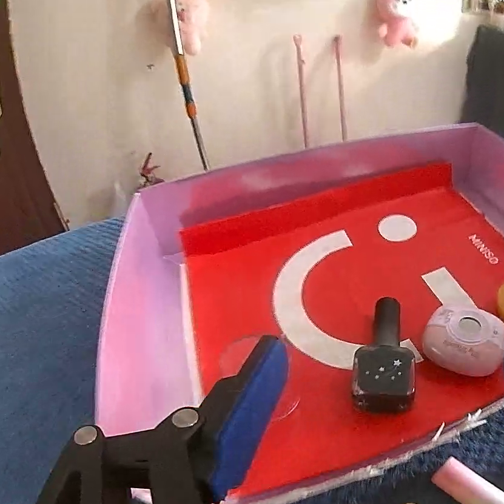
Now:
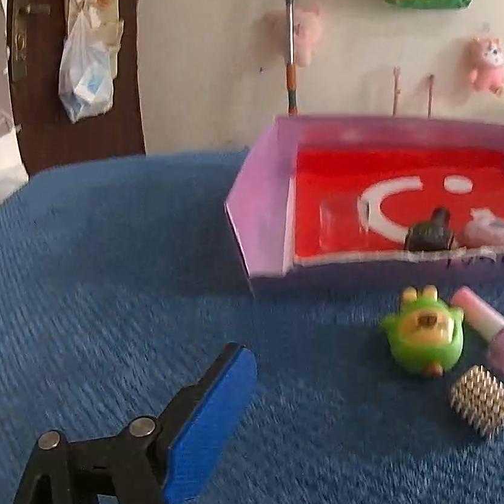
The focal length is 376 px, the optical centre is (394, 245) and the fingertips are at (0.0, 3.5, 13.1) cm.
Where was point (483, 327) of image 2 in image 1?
out of view
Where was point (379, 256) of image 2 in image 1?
[333, 484]
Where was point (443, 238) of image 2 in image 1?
[403, 378]
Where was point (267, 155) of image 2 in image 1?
[140, 257]
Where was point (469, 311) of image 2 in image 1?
[459, 493]
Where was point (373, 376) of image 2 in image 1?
out of view
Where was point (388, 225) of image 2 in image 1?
[320, 337]
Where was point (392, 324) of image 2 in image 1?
out of view
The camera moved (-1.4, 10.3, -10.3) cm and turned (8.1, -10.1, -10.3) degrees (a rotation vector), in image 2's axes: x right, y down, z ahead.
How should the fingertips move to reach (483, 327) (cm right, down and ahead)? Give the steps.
Same point in image 1: out of view, so can't triangulate
Depth ≈ 21.8 cm
Right of the camera ≈ 5.4 cm
Down from the camera ≈ 5.0 cm
Offset = (right, down, depth) - fingertips = (5.4, 5.0, 21.8) - (0.0, 3.5, 13.1) = (5.4, 1.5, 8.7) cm
Would closing now pinch that exact spot? no
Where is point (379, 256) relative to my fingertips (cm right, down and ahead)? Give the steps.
Same point in image 1: (333, 484)
Lens distortion: too large to triangulate
Depth ≈ 22.0 cm
Right of the camera = (x - centre x) · depth / focal length = (379 - 394) · 22.0 / 376 = -0.9 cm
Down from the camera = (y - centre y) · depth / focal length = (256 - 245) · 22.0 / 376 = 0.6 cm
Offset = (right, down, depth) - fingertips = (-0.9, 0.6, 22.0) - (0.0, 3.5, 13.1) = (-0.9, -2.9, 8.9) cm
Would closing now pinch that exact spot? no
